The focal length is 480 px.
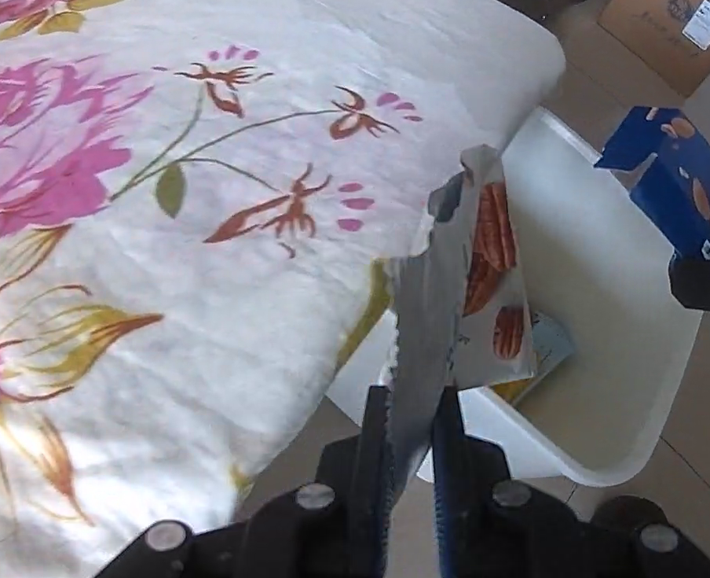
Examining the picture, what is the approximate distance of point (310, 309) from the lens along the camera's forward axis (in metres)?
0.17

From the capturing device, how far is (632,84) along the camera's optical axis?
0.91m

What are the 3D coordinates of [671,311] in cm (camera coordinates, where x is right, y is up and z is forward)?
(23.7, -1.8, 30.8)

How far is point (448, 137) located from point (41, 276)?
0.19 meters

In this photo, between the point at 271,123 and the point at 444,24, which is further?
the point at 444,24

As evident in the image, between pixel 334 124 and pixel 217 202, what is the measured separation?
6.7cm

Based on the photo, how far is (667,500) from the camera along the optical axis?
492 mm

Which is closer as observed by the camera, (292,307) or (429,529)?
(292,307)

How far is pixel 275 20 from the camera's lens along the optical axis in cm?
24.3

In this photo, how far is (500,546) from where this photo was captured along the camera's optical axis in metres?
0.07

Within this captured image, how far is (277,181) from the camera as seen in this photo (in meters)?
0.19

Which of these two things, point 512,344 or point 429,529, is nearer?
point 512,344

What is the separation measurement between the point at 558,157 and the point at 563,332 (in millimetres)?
171

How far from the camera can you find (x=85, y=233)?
0.16 metres

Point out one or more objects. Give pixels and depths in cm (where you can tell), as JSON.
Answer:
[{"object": "tabletop", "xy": [118, 178], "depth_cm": 17.5}, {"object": "torn white snack pouch", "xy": [473, 274]}, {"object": "white trash bin", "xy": [590, 336], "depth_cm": 41.6}]

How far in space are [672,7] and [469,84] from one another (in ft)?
3.54

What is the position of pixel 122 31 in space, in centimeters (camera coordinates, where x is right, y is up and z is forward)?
(-13.2, 13.9, 21.7)

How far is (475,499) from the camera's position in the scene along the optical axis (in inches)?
2.98
